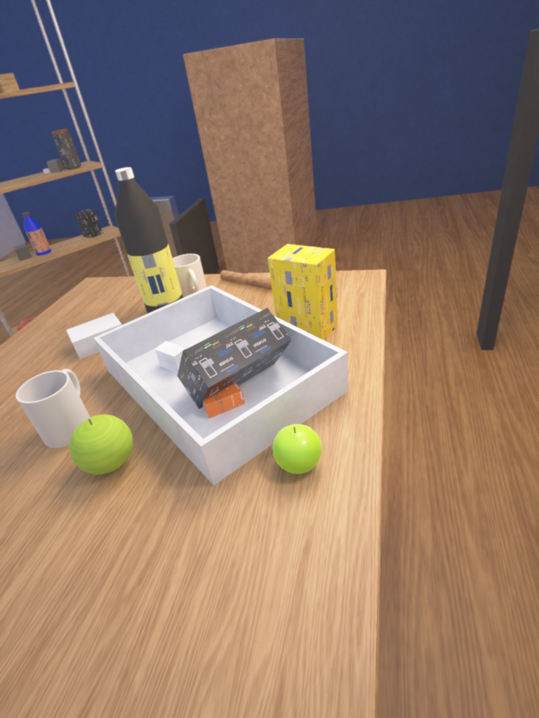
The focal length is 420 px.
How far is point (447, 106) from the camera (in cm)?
346.9
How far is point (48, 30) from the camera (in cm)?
337.5
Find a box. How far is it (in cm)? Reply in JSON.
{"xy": [90, 331], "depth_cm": 86.7}
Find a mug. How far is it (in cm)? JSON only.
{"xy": [189, 273], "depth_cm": 98.5}
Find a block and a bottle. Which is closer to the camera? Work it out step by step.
Block: pixel (170, 355), depth ≈ 75.6 cm
Bottle: pixel (146, 244), depth ≈ 85.1 cm
Compare the depths: 75.6 < 85.1
Closer: block
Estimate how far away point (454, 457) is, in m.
1.50
